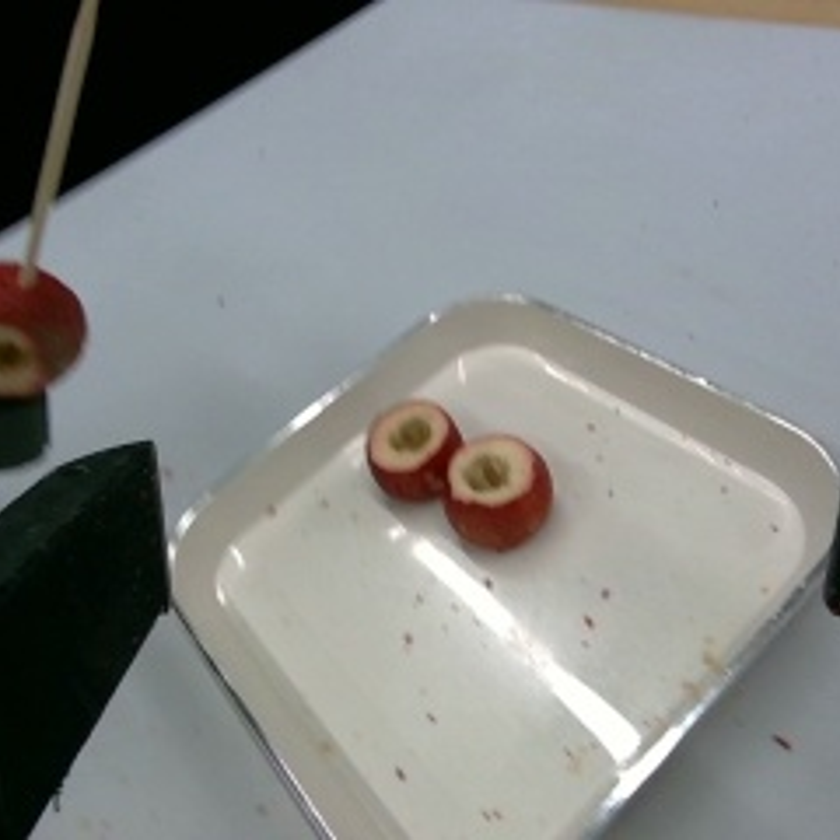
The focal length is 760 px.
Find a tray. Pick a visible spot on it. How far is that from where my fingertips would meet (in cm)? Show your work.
Where the fingertips would meet: at (485, 463), depth ≈ 11.2 cm
Tray: at (386, 701), depth ≈ 19.5 cm
Forward = object depth - fingertip depth = 19.5 - 11.2 = 8.3 cm
Right of the fingertips ≈ -1.9 cm
Down from the fingertips ≈ 6.6 cm
Straight-line distance = √(forward² + right² + down²) = √(8.3² + (-1.9)² + 6.6²) = 10.8 cm
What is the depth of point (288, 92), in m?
0.500
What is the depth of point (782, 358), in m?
0.234
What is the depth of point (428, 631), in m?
0.205
